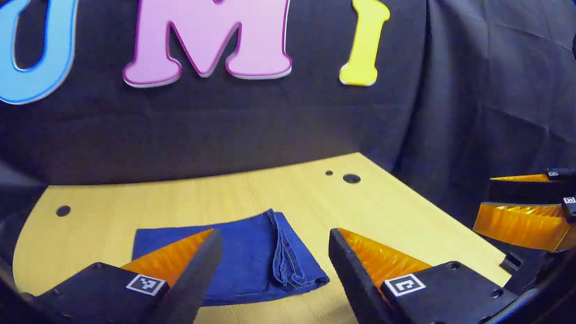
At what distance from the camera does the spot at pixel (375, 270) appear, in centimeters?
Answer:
About 9.6 cm.
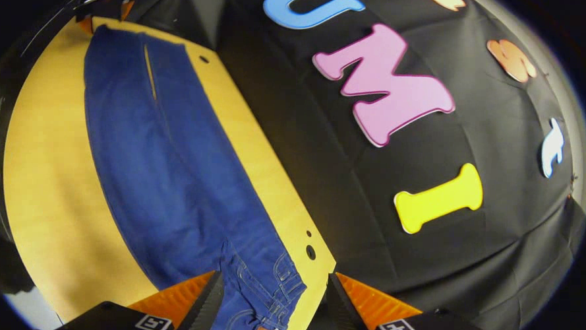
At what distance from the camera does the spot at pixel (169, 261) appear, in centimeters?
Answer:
About 21.1 cm.
